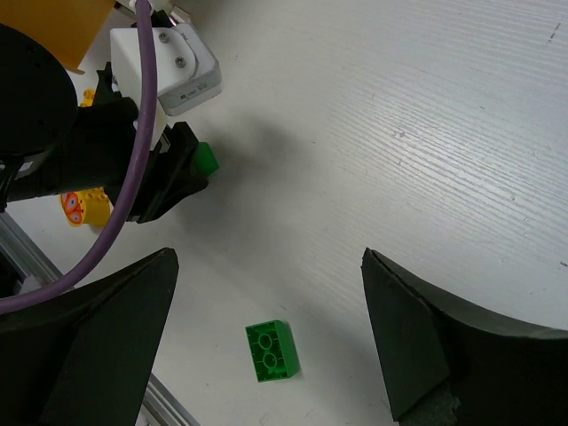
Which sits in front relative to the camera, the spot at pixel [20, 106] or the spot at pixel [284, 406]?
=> The spot at pixel [20, 106]
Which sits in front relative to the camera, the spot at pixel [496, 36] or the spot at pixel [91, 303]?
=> The spot at pixel [91, 303]
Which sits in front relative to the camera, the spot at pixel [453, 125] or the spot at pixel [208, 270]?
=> The spot at pixel [453, 125]
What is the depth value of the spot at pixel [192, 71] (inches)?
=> 7.4 in
